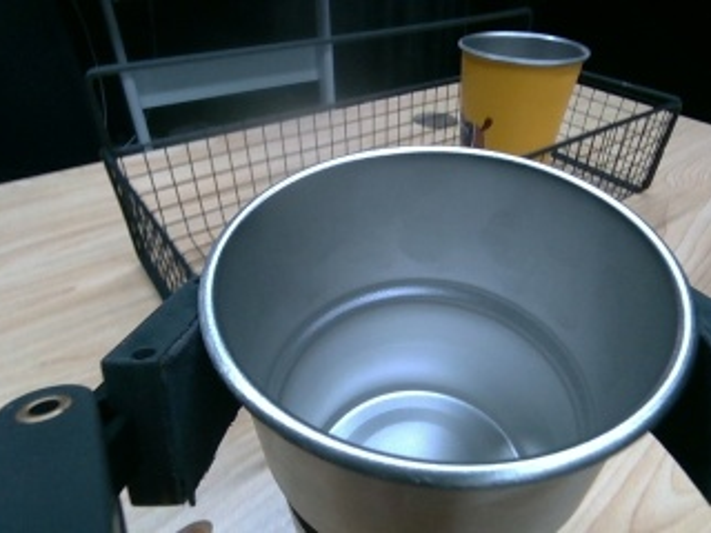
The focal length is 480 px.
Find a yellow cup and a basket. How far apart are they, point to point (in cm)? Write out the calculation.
Yellow cup: at (523, 65), depth ≈ 28.8 cm
Basket: at (225, 161), depth ≈ 43.3 cm
Offset in the image plane ≈ 22.6 cm
Depth offset = 43.3 - 28.8 = 14.5 cm
Straight-line distance = sqrt(offset in the image plane^2 + depth offset^2) = sqrt(22.6^2 + 14.5^2) = 26.9 cm
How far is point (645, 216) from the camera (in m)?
0.373
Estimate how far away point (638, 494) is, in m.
0.195
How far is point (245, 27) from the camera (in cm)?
189.8
